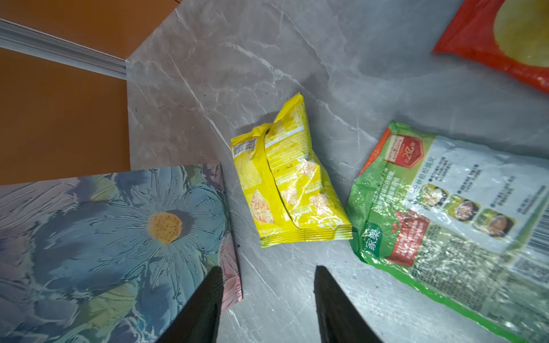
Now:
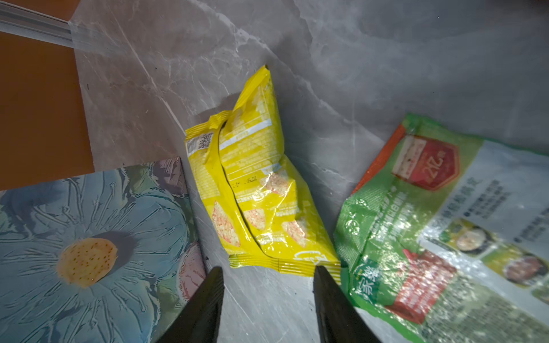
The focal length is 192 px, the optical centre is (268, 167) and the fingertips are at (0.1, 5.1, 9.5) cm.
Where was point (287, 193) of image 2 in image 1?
[313, 175]
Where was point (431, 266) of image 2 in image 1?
[414, 221]
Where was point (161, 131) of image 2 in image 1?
[205, 142]
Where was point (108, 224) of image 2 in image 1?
[175, 204]
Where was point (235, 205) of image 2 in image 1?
[274, 187]
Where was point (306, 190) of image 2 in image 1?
[327, 175]
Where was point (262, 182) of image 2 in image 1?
[297, 167]
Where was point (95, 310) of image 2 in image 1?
[169, 263]
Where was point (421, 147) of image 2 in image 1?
[401, 141]
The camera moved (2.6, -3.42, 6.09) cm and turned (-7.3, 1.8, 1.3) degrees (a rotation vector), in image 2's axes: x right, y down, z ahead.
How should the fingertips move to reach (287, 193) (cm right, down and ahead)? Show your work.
Same point in image 1: (313, 175)
Lens distortion: small
Without the rotation = (313, 175) rotated by (7.3, -1.8, -1.3) degrees = (307, 150)
Disparity in y = 150 - 193 = -43 px
Pixels from centre = 150 - 167 = -17 px
Depth = (focal length * move down - pixels from centre * move ahead) / disparity = (192 * (-3.42) - (-17) * 6.09) / (-43) = (-656.64 - (-103.53)) / (-43) = -553.11 / (-43) = 12.9 cm
Right of the camera ~ 1.2 cm
Down from the camera ~ 1.6 cm
From the fingertips = (right, down, depth) - fingertips = (1.2, 1.6, 12.9) - (0.1, 5.1, 9.5) = (1.1, -3.5, 3.4) cm
Between the fingers? no
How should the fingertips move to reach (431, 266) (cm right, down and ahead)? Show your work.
Same point in image 1: (414, 221)
Lens distortion: small
Without the rotation = (414, 221) rotated by (7.3, -1.8, -1.3) degrees = (402, 191)
Disparity in y = 191 - 266 = -75 px
Pixels from centre = 191 - 167 = 24 px
Depth = (focal length * move down - pixels from centre * move ahead) / disparity = (192 * (-3.42) - 24 * 6.09) / (-75) = (-656.64 - 146.16) / (-75) = -802.8 / (-75) = 10.7 cm
Right of the camera ~ 9.1 cm
Down from the camera ~ 5.1 cm
From the fingertips = (right, down, depth) - fingertips = (9.1, 5.1, 10.7) - (0.1, 5.1, 9.5) = (9.0, 0.0, 1.2) cm
Between the fingers? no
